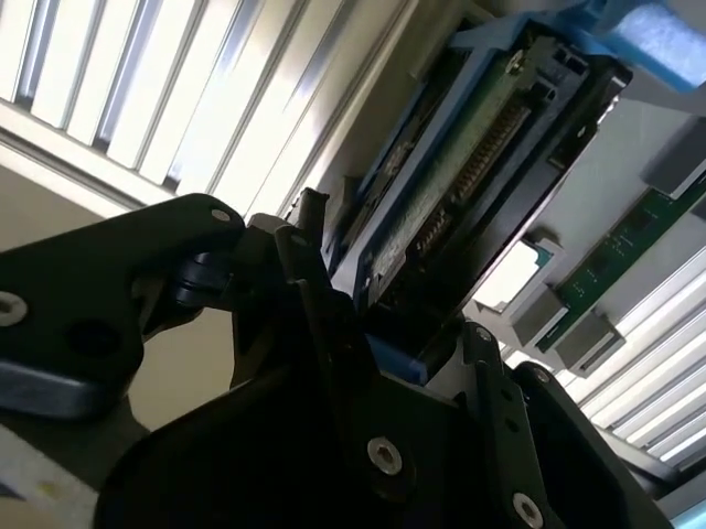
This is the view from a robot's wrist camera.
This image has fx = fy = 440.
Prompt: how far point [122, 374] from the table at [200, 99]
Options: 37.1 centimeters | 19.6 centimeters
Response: 19.6 centimeters

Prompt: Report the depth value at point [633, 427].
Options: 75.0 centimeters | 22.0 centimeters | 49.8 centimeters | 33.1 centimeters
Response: 33.1 centimeters

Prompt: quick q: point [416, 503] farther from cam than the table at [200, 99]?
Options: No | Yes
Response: No

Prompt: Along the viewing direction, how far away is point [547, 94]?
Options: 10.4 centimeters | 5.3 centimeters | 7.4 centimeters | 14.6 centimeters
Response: 7.4 centimeters

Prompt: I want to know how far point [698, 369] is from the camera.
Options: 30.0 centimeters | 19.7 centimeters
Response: 30.0 centimeters

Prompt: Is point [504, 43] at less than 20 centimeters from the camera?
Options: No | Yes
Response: Yes

